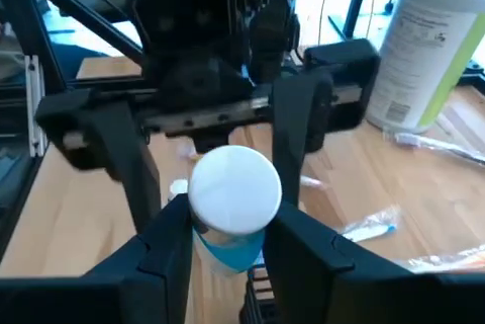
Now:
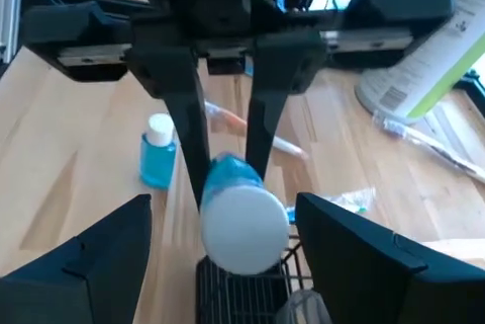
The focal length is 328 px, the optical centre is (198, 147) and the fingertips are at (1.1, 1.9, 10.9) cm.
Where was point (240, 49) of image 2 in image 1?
[218, 114]
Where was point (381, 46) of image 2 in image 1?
[337, 100]
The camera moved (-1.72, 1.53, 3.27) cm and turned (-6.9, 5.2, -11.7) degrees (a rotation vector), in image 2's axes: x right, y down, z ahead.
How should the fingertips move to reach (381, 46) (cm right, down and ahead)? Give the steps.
Same point in image 1: (337, 100)
Lens distortion: small
Without the rotation = (337, 100) rotated by (6.9, -5.2, 11.7) degrees = (316, 88)
Parallax in x = 316 - 381 = -65 px
Pixels from centre = 316 - 198 = 118 px
Depth = (focal length * move right - pixels from centre * move ahead) / parallax = (328 * (-1.72) - 118 * 3.27) / (-65) = (-564.16 - 385.86) / (-65) = -950.02 / (-65) = 14.6 cm
Right of the camera = (x - centre x) * depth / focal length = (381 - 198) * 14.6 / 328 = 8.1 cm
Down from the camera = (y - centre y) * depth / focal length = (46 - 147) * 14.6 / 328 = -4.5 cm
From the fingertips = (right, down, depth) - fingertips = (8.1, -4.5, 14.6) - (1.1, 1.9, 10.9) = (7.0, -6.4, 3.7) cm
Between the fingers? no
